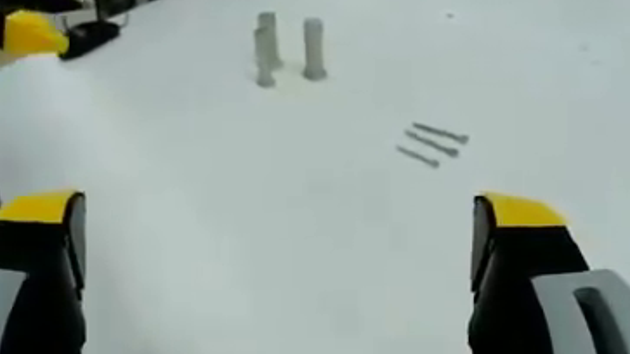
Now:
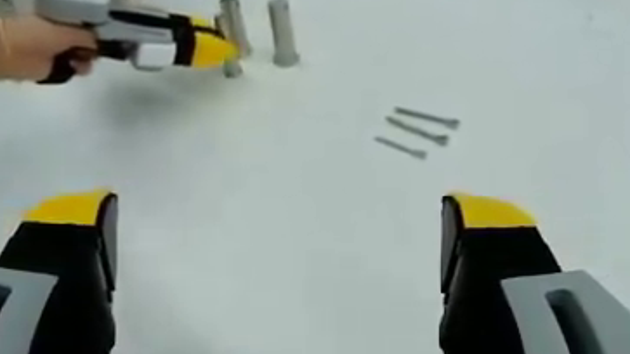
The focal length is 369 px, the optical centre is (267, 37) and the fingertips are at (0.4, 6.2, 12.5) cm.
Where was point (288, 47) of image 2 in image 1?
[317, 63]
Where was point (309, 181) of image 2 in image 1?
[340, 182]
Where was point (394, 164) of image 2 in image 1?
[412, 173]
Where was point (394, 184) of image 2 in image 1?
[413, 188]
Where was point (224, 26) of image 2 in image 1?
[259, 40]
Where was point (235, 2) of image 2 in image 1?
[271, 19]
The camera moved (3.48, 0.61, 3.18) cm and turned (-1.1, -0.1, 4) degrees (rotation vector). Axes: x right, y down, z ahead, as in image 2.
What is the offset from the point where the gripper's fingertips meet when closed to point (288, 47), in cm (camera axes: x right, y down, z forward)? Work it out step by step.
Match in image 1: (317, 63)
Lens distortion: small
Corrected for the turn = (317, 63) rotated by (1.1, 0.1, -4) degrees = (319, 52)
Shift in x = 319 - 288 = 31 px
Pixels from centre = 319 - 267 = 52 px
Depth = (focal length × move right - pixels from centre × move ahead) / shift = (369 × 3.48 - 52 × 3.18) / 31 = (1284.12 - 165.36) / 31 = 1118.76 / 31 = 36.1 cm
Right of the camera = (x - centre x) × depth / focal length = (288 - 267) × 36.1 / 369 = 2.1 cm
Down from the camera = (y - centre y) × depth / focal length = (47 - 37) × 36.1 / 369 = 1.0 cm
From the fingertips = (right, down, depth) - fingertips = (2.1, 1.0, 36.1) - (0.4, 6.2, 12.5) = (1.7, -5.2, 23.6) cm
Between the fingers? no
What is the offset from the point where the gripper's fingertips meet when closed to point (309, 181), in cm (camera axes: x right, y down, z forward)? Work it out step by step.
Match in image 1: (340, 182)
Lens distortion: too large to triangulate
Depth ≈ 22.7 cm
Right of the camera ≈ 2.8 cm
Down from the camera ≈ 9.4 cm
From the fingertips = (right, down, depth) - fingertips = (2.8, 9.4, 22.7) - (0.4, 6.2, 12.5) = (2.4, 3.2, 10.2) cm
Between the fingers? no
